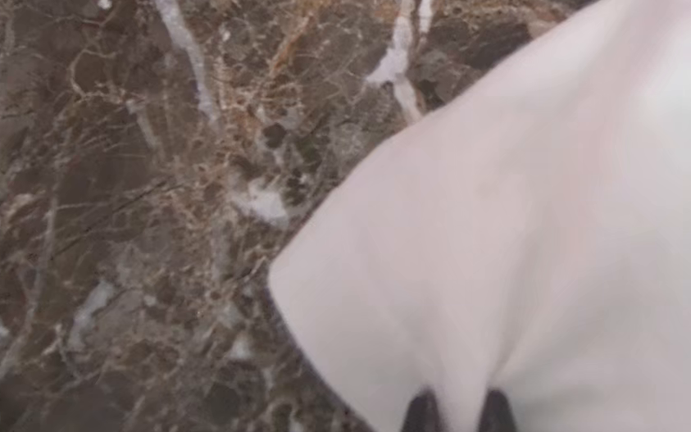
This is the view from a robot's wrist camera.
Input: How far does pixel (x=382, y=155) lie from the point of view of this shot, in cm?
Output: About 12.5 centimetres.
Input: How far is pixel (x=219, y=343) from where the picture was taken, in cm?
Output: About 14.2 centimetres.
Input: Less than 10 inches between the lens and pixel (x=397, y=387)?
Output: Yes.
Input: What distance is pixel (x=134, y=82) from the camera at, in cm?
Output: About 15.1 centimetres.
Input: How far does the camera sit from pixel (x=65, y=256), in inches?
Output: About 6.0 inches.
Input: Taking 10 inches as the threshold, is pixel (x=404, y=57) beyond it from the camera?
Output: No.
